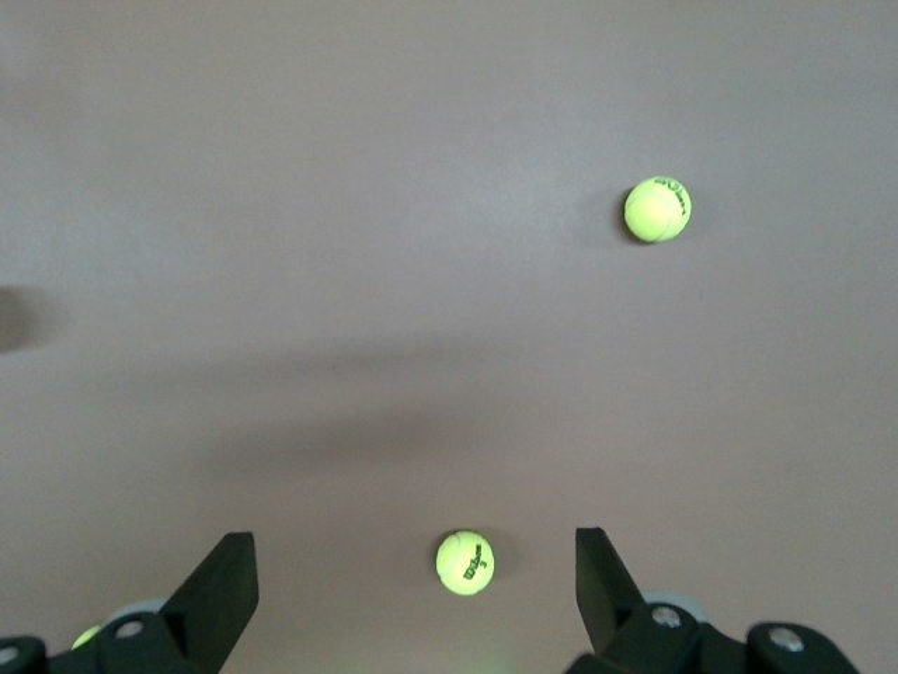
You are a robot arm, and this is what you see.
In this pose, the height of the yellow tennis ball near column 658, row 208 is 6 centimeters.
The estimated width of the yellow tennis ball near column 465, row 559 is 7 centimeters.
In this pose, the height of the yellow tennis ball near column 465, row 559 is 6 centimeters.
